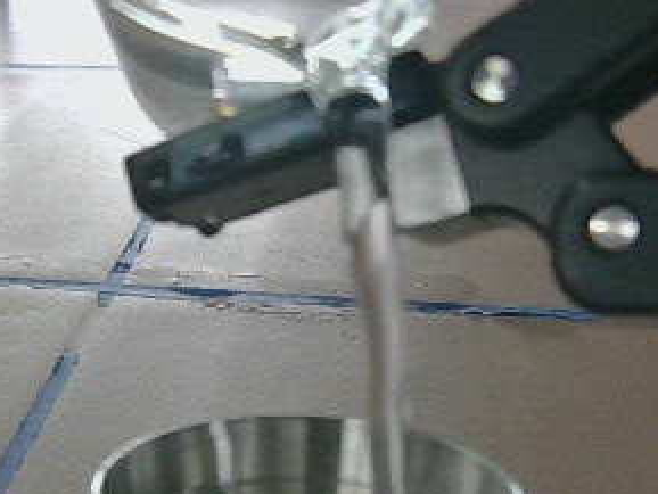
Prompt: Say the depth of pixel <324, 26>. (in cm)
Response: 12.7 cm

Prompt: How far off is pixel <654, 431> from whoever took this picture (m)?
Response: 0.487 m

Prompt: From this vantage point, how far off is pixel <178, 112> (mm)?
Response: 143 mm

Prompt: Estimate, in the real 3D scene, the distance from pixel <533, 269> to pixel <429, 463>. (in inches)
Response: 16.2 in

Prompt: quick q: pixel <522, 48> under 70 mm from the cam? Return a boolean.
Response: False

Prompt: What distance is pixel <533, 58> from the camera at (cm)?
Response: 11.6 cm

